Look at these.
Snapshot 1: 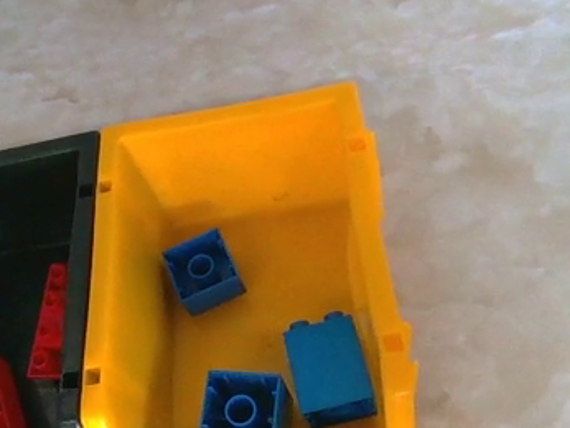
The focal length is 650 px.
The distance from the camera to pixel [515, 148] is 35.3 centimetres.
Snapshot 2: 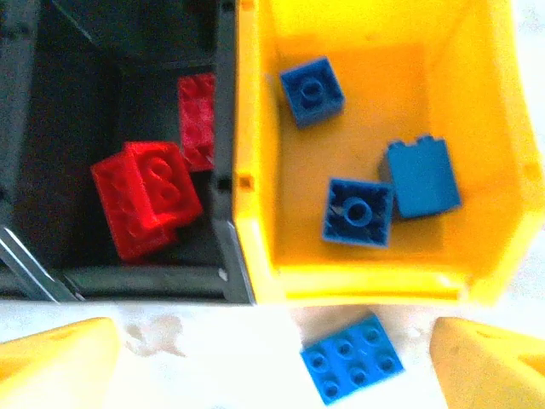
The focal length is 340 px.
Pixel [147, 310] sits 22.2 centimetres from the camera.
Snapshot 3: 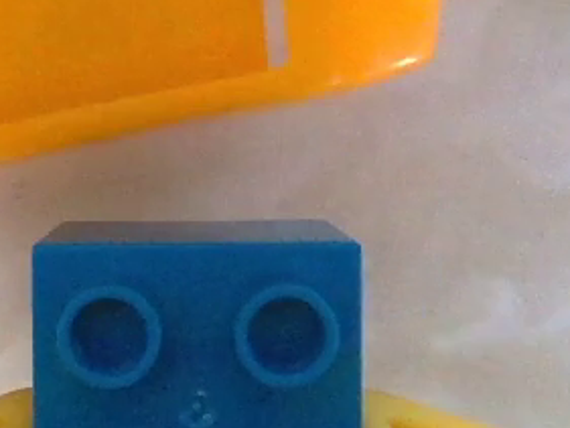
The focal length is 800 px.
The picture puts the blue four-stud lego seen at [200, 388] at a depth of 7.5 centimetres.
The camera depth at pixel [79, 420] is 7.4 centimetres.
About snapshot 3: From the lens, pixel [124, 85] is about 7.3 centimetres away.
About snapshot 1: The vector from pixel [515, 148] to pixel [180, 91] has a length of 20.3 centimetres.
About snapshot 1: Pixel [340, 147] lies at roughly 31.5 centimetres from the camera.
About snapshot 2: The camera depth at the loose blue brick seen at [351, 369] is 17.9 centimetres.
